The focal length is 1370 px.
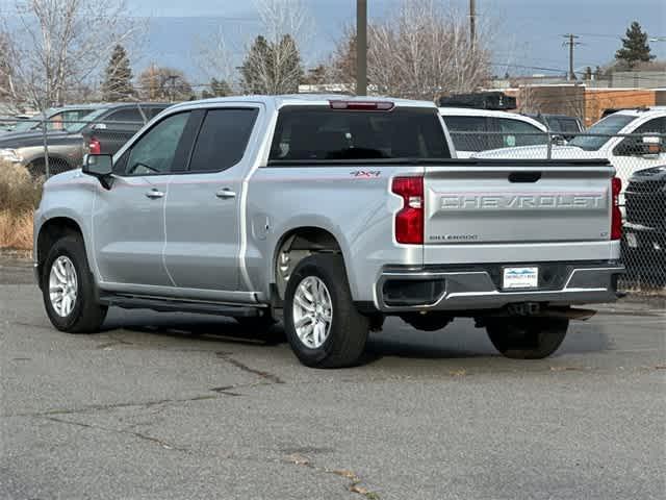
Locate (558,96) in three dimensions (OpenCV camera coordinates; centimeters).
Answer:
(1114, -759, 6775)

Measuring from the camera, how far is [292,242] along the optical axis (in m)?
10.0

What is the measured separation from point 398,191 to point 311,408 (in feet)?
5.39

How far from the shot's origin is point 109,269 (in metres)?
11.3

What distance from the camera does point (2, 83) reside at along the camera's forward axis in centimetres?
3888

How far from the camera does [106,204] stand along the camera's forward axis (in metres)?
11.4

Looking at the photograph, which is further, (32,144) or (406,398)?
(32,144)

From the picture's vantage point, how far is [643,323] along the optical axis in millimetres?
13039

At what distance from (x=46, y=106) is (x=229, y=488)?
31.8m

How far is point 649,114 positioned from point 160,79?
3645 cm

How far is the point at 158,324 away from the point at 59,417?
4715mm

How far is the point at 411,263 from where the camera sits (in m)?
8.96

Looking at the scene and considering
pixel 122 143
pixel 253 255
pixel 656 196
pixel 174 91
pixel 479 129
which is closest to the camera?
pixel 253 255

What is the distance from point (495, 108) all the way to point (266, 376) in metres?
15.6

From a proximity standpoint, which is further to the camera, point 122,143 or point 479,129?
point 122,143

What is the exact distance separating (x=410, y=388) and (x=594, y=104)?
65101 millimetres

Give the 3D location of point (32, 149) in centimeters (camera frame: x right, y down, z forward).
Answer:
(-545, -182, 2486)

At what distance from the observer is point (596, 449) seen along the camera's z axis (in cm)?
703

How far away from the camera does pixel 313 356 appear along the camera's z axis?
31.4 ft

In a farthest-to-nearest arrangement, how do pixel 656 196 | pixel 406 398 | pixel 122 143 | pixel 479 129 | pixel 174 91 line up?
pixel 174 91 → pixel 122 143 → pixel 479 129 → pixel 656 196 → pixel 406 398

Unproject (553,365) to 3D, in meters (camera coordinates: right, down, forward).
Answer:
(1.63, 0.85, 10.18)

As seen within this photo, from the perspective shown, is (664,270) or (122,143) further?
(122,143)

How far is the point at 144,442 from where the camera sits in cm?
712
